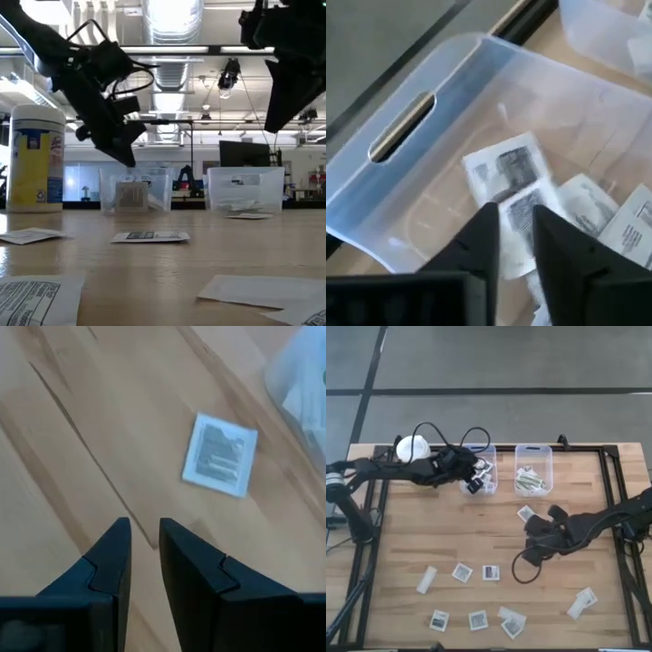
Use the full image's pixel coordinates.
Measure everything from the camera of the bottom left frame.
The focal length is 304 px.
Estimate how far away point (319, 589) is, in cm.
22.8
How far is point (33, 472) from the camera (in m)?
0.213
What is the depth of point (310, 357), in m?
0.242
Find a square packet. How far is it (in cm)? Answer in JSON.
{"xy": [220, 455], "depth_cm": 23.4}
